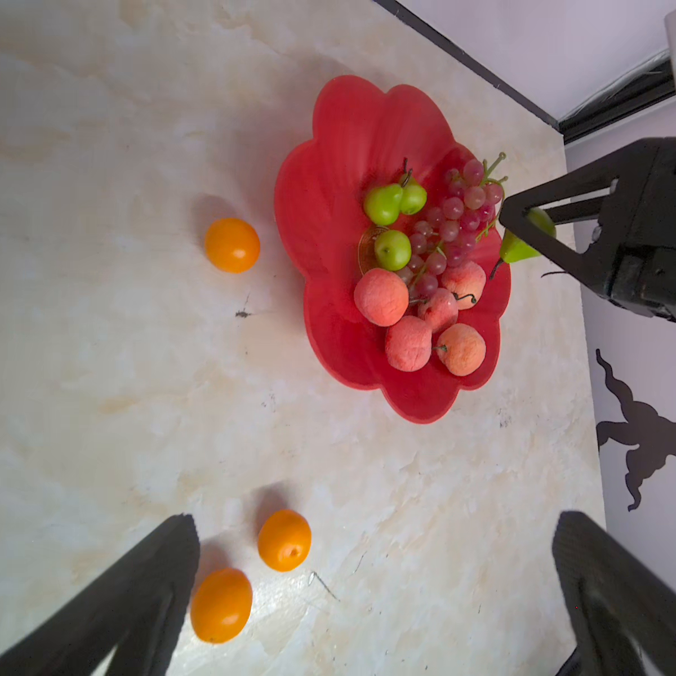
With the orange ball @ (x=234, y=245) as the reference, the bowl @ (x=373, y=128) lies to the right in the picture.
Sliding the bowl @ (x=373, y=128) over to the orange ball would move it in the image in this vertical direction: down.
